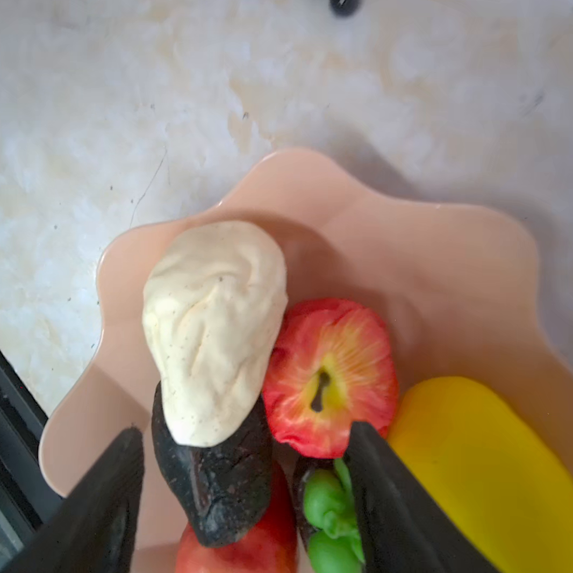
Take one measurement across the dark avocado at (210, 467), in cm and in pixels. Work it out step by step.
Physical size ≈ 5.0 cm
Edge pixels: (158, 464), (272, 472)
Size in pixels = √((272 - 158)² + (472 - 464)²) = 114 px
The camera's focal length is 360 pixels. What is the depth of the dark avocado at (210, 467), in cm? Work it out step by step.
Distance = focal length × physical size / size in pixels = 360 × 5.0 / 114 = 15.8 cm
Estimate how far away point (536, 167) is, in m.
0.213
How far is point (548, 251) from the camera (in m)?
0.209
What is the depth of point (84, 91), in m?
0.257
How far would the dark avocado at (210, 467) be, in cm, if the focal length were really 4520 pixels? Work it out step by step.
Distance = focal length × physical size / size in pixels = 4520 × 5.0 / 114 = 198.2 cm
